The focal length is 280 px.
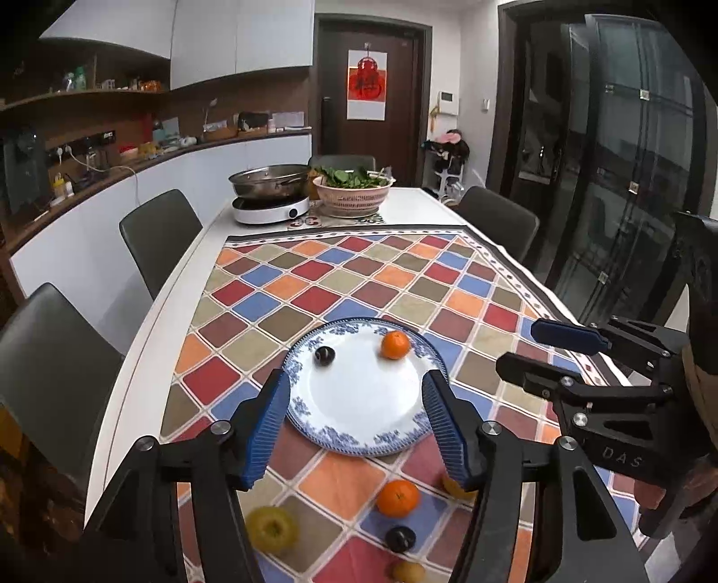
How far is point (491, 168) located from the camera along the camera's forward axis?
1627 millimetres

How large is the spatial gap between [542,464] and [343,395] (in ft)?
0.921

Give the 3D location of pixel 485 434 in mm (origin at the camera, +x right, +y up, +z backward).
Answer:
(44, -44, -78)

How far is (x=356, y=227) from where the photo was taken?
0.755 m

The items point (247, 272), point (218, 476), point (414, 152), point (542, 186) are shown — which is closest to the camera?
point (218, 476)

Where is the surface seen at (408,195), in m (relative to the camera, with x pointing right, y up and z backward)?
(0.218, 0.453, -1.069)

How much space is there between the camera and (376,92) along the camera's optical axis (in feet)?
5.965

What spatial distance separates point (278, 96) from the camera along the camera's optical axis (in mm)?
1571

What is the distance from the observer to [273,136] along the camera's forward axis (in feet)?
5.125

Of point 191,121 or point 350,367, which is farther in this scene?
point 191,121

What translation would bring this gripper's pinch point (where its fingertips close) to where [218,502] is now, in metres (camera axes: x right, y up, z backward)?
(-0.036, -0.018, 0.078)

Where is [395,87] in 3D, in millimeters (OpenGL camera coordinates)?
(334, 1861, -1808)

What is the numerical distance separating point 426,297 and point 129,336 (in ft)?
3.870

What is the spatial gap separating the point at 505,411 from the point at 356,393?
0.650 ft

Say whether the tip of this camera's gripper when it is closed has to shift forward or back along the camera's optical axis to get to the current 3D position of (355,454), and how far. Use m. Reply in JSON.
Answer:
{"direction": "forward", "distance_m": 0.124}

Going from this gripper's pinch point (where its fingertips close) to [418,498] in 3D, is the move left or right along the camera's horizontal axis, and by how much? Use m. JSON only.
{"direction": "right", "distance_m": 0.059}

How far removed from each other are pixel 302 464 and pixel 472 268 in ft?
1.743

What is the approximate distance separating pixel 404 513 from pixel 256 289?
445 millimetres

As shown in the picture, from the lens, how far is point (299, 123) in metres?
1.717

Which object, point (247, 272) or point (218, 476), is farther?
point (247, 272)

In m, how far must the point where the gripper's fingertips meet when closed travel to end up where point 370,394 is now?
0.213

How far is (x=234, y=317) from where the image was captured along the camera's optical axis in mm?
439

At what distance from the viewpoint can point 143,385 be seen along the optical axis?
30.8cm

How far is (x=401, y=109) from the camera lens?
76.48 inches

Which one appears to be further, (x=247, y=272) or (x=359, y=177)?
(x=359, y=177)

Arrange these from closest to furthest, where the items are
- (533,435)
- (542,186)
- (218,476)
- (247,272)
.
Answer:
(218,476) < (533,435) < (247,272) < (542,186)

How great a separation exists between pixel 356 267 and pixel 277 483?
0.436 m
